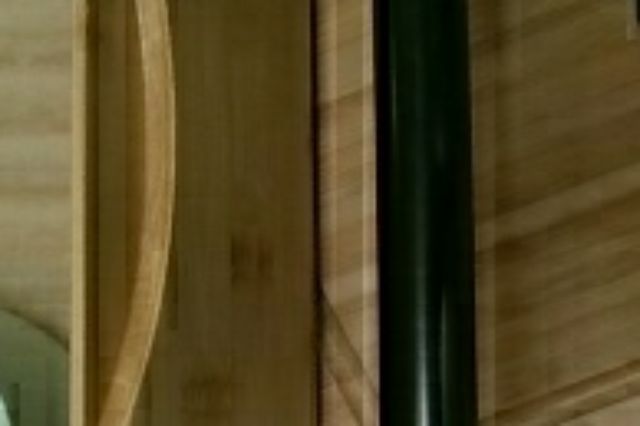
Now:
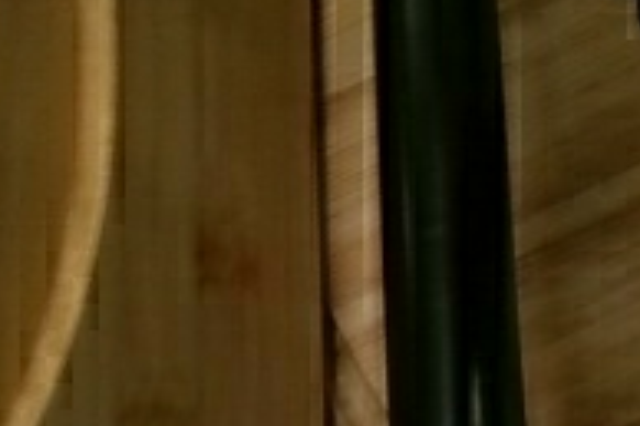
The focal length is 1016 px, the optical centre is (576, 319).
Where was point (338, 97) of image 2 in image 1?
[335, 104]
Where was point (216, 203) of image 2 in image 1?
[244, 211]
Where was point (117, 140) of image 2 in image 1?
[181, 177]
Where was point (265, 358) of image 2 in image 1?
[275, 328]
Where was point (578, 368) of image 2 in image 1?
[518, 343]
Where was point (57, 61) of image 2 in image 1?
[138, 115]
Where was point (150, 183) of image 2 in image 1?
[202, 205]
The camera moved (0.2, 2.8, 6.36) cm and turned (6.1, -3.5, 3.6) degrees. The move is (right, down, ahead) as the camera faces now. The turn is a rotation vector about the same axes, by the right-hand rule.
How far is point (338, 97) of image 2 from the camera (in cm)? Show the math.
Same point in image 1: (335, 104)
Lens distortion: small
Without the rotation = (335, 104) rotated by (-6.1, 3.5, -3.6) degrees = (394, 230)
Shift in y = 230 − 97 = 133 px
Pixels from centre = 230 − 319 = -89 px
Depth = (focal length × move down − pixels from centre × move ahead) ÷ shift = (1016 × 2.8 − (-89) × 6.36) ÷ 133 = (2844.8 − (-566.04)) ÷ 133 = 3410.84 ÷ 133 = 25.6 cm
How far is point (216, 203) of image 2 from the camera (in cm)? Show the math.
Same point in image 1: (244, 211)
Lens distortion: small
Without the rotation = (244, 211) rotated by (-6.1, 3.5, -3.6) degrees = (310, 339)
Shift in y = 339 − 203 = 136 px
Pixels from centre = 339 − 319 = 20 px
Depth = (focal length × move down − pixels from centre × move ahead) ÷ shift = (1016 × 2.8 − 20 × 6.36) ÷ 136 = (2844.8 − 127.2) ÷ 136 = 2717.6 ÷ 136 = 20.0 cm
